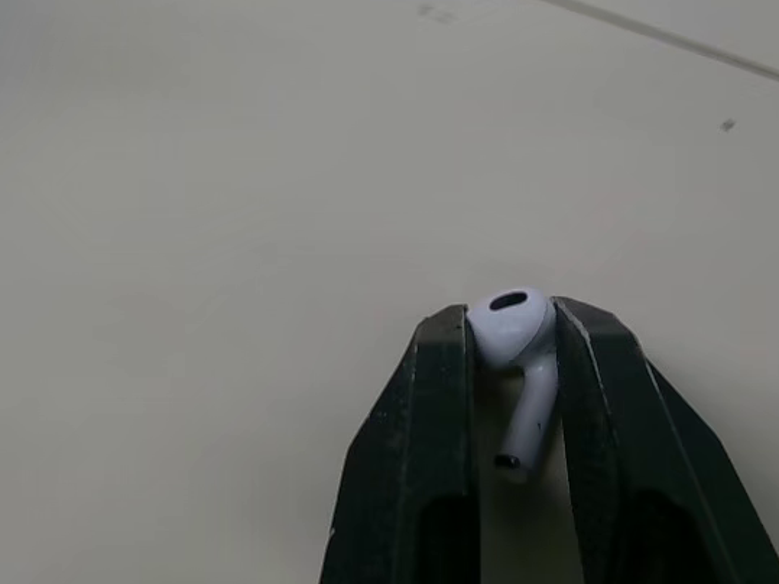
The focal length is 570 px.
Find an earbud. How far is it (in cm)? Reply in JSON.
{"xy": [512, 323], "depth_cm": 8.9}
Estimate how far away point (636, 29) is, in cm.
15.4
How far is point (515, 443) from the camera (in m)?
0.087
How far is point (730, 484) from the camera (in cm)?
6.2
